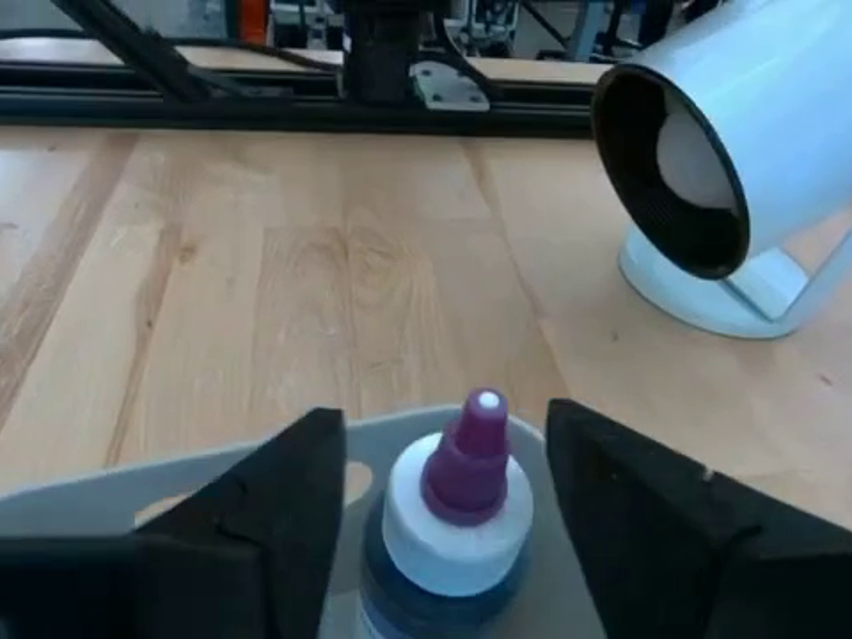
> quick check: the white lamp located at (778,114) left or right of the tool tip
right
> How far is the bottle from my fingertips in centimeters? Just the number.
1.9
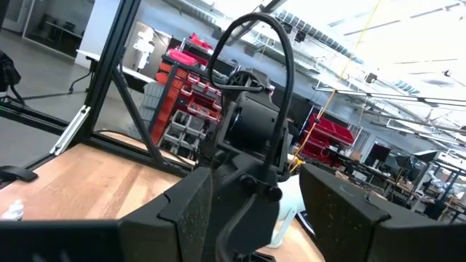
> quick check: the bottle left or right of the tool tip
left
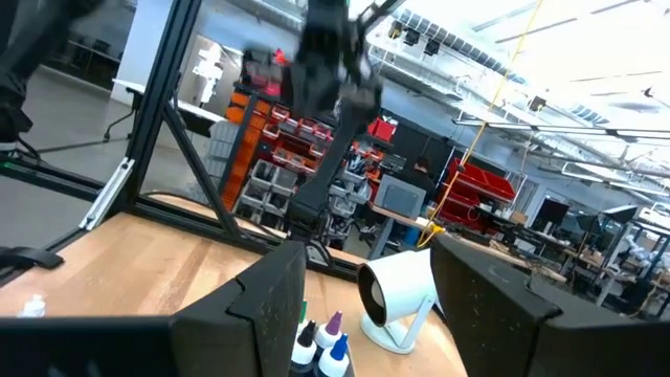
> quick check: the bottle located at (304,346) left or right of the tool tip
left
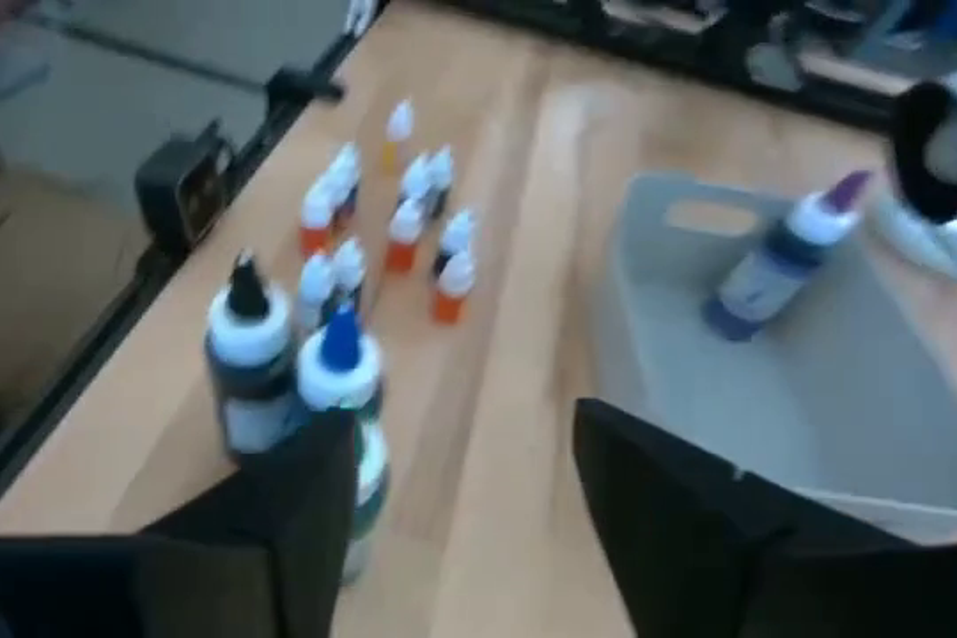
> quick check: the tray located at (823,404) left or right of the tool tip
right
